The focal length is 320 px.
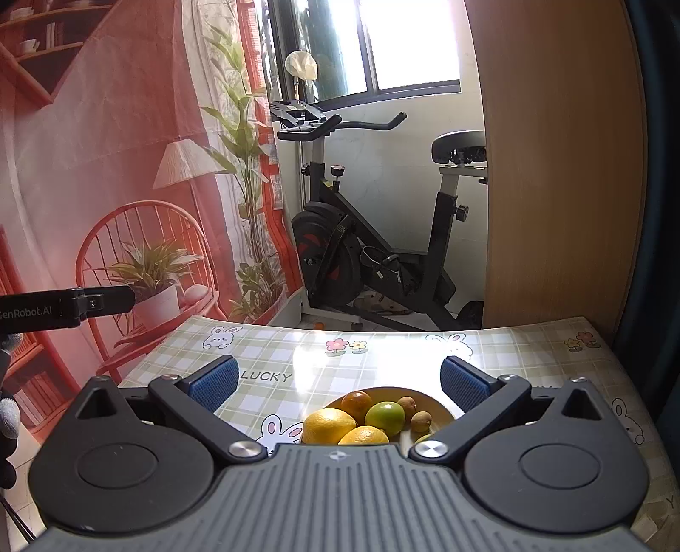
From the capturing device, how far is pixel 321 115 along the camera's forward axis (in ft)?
3.977

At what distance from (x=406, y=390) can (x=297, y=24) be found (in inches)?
76.71

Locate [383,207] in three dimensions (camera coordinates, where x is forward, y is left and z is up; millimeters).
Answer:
(1454, -218, 341)

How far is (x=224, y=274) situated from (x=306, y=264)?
56.6 centimetres

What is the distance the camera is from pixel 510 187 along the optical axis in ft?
1.630

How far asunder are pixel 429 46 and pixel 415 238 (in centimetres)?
91.1

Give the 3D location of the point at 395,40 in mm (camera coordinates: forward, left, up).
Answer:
(1157, -271, 1121)

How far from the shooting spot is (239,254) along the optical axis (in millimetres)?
1043

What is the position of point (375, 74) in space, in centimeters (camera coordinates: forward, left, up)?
(129.8, -18.2, 100.1)

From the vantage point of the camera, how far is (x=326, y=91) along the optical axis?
151.0 cm

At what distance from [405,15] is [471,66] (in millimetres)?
500

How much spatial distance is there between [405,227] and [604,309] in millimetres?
1049

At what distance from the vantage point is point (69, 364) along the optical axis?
21.38 inches

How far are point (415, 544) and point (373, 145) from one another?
1.462m

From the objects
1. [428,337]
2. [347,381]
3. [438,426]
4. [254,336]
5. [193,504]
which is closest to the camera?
[193,504]

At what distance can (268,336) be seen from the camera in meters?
0.618

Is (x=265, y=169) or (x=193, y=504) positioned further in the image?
(x=265, y=169)

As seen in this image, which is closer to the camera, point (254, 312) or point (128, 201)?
point (128, 201)

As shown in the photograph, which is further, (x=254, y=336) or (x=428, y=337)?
(x=254, y=336)

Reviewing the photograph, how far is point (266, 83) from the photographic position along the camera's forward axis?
3.497 feet

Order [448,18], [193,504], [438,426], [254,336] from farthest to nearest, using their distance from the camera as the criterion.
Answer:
[448,18]
[254,336]
[438,426]
[193,504]

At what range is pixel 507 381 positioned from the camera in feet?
0.272

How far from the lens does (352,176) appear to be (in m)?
1.473
